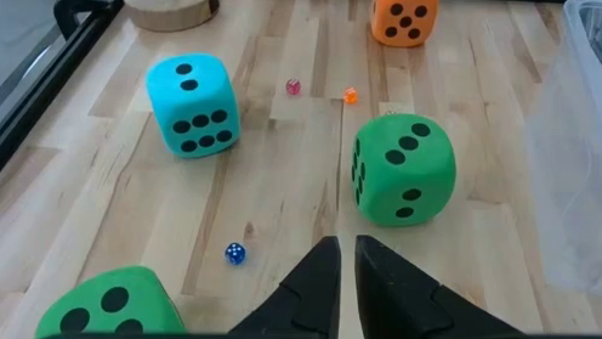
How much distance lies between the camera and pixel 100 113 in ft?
1.576

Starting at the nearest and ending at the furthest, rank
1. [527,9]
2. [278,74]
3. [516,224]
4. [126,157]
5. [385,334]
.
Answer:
[385,334] → [516,224] → [126,157] → [278,74] → [527,9]

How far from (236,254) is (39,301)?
0.169 m

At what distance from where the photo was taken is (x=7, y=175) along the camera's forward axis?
42.1cm

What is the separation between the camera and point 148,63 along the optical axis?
1.778 feet

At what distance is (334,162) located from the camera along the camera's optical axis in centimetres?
42.9

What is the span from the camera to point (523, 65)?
0.541 m

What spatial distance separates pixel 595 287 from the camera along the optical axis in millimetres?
331

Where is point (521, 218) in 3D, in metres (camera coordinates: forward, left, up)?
(0.382, -0.219, -0.048)

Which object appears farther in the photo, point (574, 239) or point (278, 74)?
point (278, 74)

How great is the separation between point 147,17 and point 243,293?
442mm

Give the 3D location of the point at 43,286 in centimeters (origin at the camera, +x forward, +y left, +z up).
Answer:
(34.2, 22.4, -10.1)

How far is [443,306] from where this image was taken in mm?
65

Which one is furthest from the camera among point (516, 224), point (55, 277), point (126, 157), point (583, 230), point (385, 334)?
point (126, 157)

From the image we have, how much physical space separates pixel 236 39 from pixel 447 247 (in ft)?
1.351

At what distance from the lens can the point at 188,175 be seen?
41.9cm

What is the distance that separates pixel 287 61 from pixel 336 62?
0.224 feet

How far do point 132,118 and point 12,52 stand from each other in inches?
81.57

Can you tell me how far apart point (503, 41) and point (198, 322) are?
55.8 cm

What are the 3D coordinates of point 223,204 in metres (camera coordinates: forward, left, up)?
(0.395, 0.077, -0.035)

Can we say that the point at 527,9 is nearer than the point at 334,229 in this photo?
No

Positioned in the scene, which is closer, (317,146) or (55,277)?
(55,277)

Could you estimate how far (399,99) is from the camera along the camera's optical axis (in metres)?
0.495
